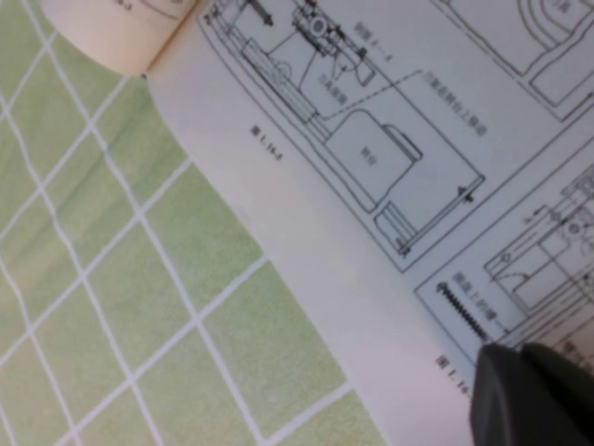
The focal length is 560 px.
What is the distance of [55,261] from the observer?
237 millimetres

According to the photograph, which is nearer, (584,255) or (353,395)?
(584,255)

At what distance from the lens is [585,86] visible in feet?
0.390

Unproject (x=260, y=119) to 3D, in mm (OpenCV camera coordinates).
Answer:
(-10, -33, 162)

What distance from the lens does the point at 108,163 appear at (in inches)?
8.74

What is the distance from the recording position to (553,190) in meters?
0.122

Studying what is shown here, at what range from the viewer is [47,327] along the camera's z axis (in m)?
0.238

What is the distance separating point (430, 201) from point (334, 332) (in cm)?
4.3

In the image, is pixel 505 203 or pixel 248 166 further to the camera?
pixel 248 166

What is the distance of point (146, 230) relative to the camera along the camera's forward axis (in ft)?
0.683

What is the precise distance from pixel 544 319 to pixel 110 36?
140 millimetres

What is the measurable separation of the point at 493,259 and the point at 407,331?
27 millimetres

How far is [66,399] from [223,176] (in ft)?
0.413

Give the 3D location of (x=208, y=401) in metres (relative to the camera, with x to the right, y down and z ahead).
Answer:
(-0.029, 0.055, 0.188)

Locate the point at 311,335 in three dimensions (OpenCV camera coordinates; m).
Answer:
(0.005, 0.030, 0.168)

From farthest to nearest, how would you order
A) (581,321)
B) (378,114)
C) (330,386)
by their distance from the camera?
(330,386), (378,114), (581,321)

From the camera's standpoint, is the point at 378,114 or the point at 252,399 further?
the point at 252,399

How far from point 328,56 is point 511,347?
8.6cm

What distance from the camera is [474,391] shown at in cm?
12.0

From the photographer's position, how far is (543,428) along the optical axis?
0.083 m

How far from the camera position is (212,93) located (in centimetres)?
17.1

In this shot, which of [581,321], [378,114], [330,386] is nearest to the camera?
[581,321]

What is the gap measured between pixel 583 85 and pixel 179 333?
0.143m
